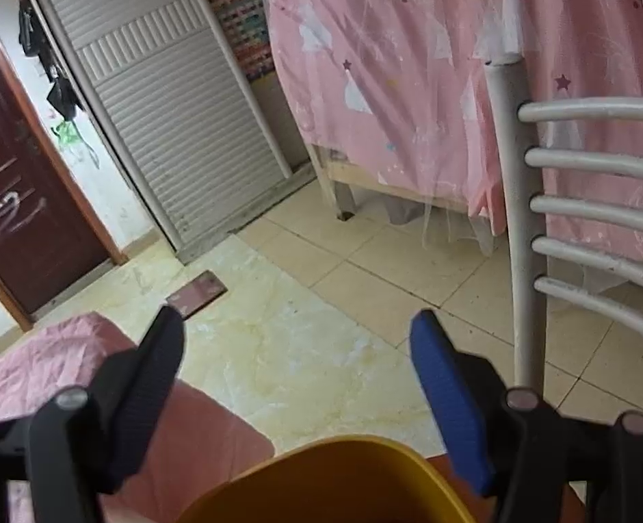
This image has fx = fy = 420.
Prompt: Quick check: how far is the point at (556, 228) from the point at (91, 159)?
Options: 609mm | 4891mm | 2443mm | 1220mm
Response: 2443mm

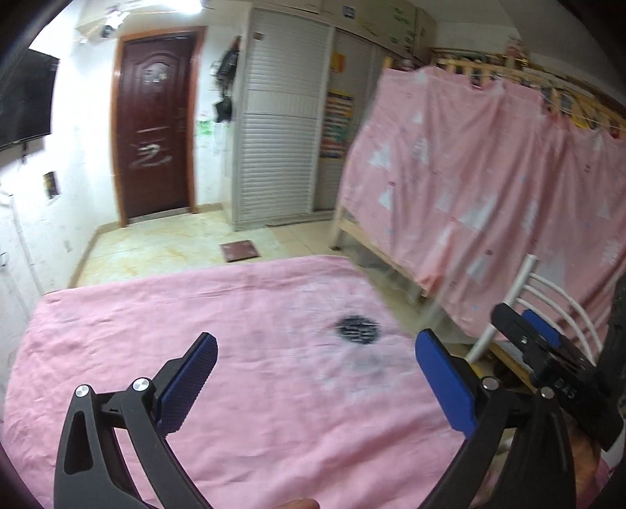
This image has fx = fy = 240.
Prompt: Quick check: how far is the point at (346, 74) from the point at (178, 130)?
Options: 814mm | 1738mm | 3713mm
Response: 1738mm

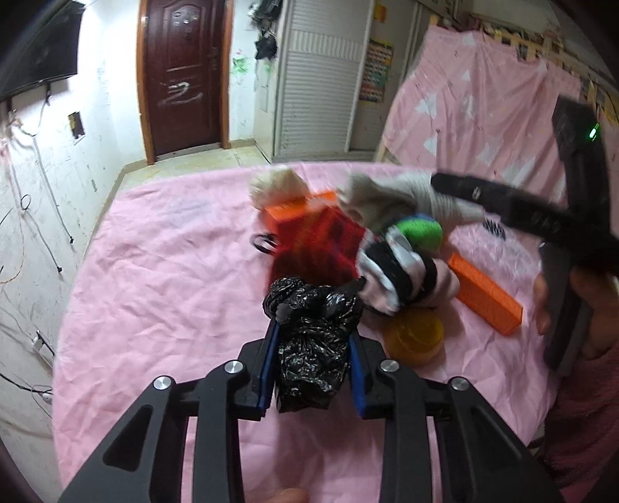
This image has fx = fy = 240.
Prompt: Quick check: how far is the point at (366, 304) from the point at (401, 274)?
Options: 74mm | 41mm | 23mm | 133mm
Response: 23mm

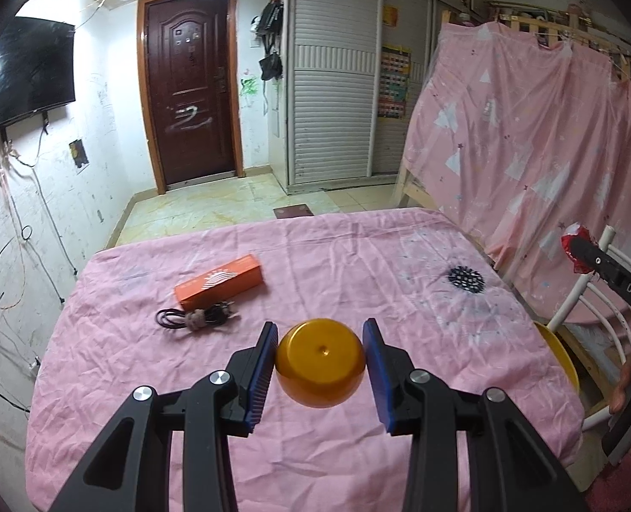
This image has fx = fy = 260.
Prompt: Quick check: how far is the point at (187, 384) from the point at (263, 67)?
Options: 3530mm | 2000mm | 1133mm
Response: 2000mm

